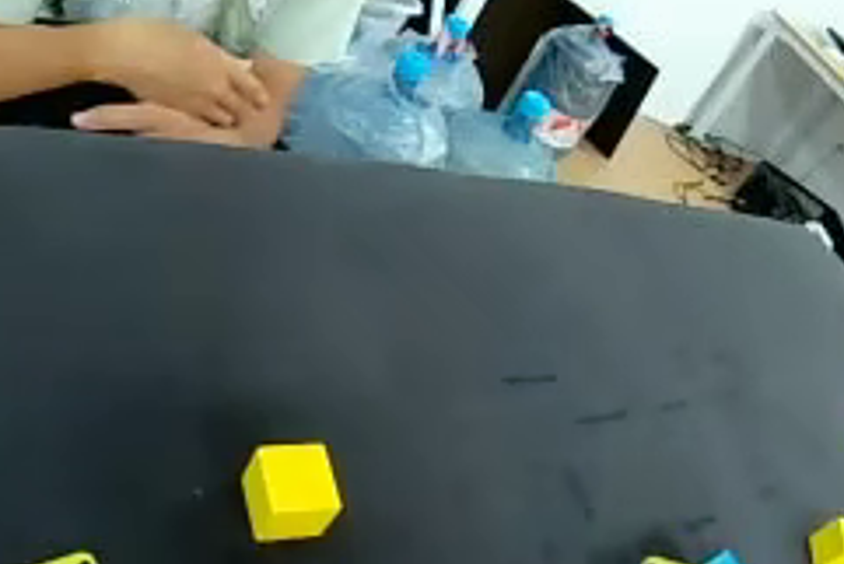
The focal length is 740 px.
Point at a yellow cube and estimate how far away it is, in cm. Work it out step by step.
Position in the image: (288, 485)
Opposite edges: (247, 495), (338, 488)
Size in pixels = sqrt((338 - 247)^2 + (495 - 488)^2) = 91 px
Actual size ≈ 3.7 cm
Distance = focal length * actual size / size in pixels = 740 * 3.7 / 91 = 30.1 cm
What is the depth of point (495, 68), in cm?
202.1
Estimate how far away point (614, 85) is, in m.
2.084
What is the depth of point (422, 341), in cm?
41.3
